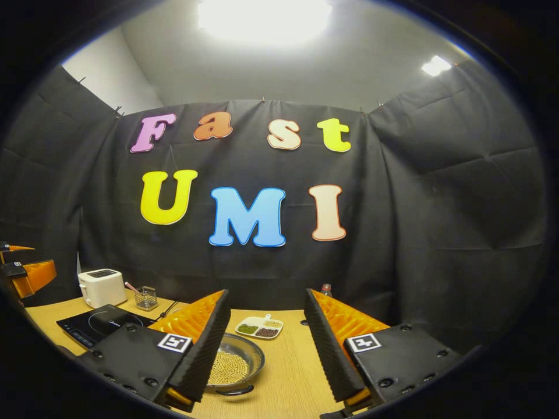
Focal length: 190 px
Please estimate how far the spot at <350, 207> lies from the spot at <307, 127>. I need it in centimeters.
60.7

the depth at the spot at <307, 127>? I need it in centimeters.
105.7

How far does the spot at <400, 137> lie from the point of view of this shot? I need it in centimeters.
81.9

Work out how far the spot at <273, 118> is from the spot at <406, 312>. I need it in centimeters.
140.8

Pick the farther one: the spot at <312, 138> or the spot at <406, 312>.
spot at <312, 138>

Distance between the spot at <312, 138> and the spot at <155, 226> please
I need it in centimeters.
104.5

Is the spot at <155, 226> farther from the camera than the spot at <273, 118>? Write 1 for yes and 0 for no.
0

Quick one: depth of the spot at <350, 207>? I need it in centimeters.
93.6

